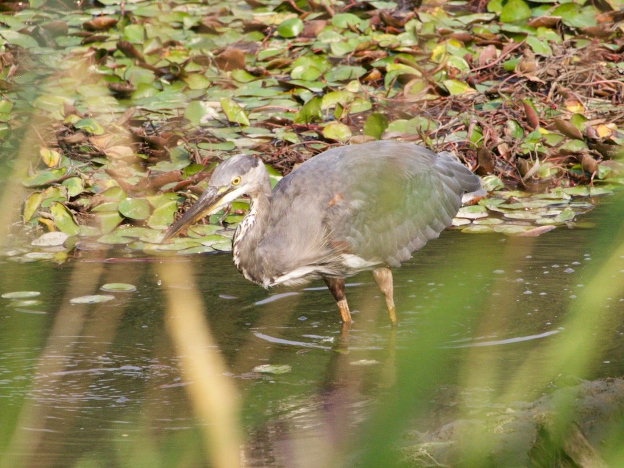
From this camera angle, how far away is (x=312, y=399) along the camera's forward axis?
8.02 metres

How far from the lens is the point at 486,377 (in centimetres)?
494

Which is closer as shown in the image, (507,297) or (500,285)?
(500,285)

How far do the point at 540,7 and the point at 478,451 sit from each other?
1540cm

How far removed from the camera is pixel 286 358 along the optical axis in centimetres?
888

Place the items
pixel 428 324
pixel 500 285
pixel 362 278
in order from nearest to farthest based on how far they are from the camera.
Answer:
pixel 428 324 → pixel 500 285 → pixel 362 278

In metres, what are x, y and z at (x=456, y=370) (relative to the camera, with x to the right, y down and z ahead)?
(0.61, 0.57, 7.83)

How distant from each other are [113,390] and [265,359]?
0.93m

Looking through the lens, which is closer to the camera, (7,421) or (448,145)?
(7,421)

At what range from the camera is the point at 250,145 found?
13690mm

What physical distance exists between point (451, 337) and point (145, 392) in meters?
5.90

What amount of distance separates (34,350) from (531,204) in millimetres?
4746

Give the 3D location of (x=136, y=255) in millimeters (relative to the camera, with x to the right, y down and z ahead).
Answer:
(-1070, 130, 11403)

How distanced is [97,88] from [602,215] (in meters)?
11.6

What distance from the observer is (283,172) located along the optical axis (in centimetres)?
1309

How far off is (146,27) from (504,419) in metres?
12.4

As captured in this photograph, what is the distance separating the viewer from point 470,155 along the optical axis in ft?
44.1

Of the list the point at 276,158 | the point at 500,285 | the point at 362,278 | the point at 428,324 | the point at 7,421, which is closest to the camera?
the point at 428,324

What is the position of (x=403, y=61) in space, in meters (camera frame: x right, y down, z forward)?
(0.76, -1.44, 15.57)

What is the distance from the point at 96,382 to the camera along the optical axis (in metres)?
8.38

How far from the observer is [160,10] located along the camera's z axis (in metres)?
13.2

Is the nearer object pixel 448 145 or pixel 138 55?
pixel 448 145

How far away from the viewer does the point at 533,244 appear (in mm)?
11431
